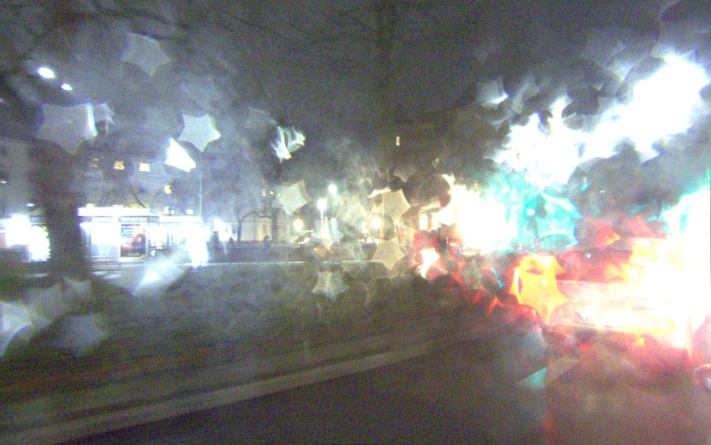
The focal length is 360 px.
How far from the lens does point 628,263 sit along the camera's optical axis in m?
4.27

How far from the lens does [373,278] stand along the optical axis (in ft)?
28.2

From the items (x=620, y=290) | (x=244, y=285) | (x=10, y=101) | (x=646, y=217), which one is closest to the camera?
(x=620, y=290)

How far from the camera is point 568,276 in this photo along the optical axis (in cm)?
456

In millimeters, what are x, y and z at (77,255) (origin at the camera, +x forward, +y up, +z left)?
(5328, -425, 4095)

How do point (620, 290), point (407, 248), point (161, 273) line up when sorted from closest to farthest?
point (620, 290) < point (161, 273) < point (407, 248)

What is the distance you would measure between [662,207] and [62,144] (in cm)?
5114

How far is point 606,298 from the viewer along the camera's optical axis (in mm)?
4256

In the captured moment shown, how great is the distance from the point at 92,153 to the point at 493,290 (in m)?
59.1

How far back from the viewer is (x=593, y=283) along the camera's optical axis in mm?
4336

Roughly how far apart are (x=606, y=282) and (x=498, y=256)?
5.03 metres

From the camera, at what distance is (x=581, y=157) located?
153 feet

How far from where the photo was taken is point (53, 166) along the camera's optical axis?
203 inches

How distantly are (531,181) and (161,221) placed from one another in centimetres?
2397

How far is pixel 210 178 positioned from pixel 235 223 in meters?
7.67

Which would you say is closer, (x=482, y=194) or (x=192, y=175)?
(x=482, y=194)

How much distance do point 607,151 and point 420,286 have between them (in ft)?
171

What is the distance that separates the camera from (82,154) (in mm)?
49658

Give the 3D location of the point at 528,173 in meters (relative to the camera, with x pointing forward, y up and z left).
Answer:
(14.23, 1.94, -6.67)

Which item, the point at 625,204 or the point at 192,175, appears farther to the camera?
the point at 192,175

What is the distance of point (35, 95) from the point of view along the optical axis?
504 cm

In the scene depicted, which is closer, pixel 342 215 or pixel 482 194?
pixel 342 215

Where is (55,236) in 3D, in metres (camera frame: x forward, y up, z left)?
(5.14, -0.14, 4.27)
